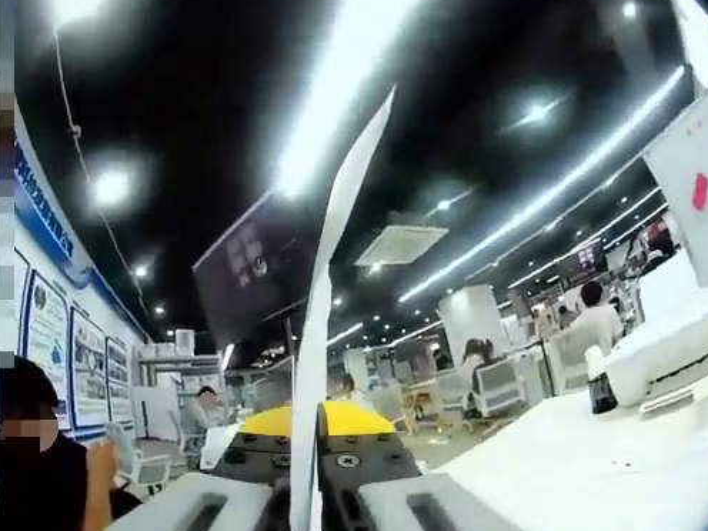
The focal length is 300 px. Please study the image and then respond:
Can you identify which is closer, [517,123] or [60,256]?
[60,256]

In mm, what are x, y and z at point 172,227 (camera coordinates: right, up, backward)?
(-1822, 393, -2620)

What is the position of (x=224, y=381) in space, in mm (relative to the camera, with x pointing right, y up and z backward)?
(-2189, -2034, -4582)

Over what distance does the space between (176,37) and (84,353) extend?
2755 millimetres

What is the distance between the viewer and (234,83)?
1.610 meters

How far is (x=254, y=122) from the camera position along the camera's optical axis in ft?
6.341

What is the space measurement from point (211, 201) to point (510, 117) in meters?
2.993

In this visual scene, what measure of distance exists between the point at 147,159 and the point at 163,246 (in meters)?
1.221

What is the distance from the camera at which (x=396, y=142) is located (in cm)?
246.6

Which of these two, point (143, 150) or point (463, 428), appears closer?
point (143, 150)

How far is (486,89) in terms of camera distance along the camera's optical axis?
2.105 m

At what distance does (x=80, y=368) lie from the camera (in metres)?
1.716

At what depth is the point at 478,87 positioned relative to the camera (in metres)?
2.088

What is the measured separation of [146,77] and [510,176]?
3712 millimetres

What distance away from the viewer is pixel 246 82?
5.346ft

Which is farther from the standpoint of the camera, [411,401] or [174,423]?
[411,401]

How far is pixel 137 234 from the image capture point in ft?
8.294
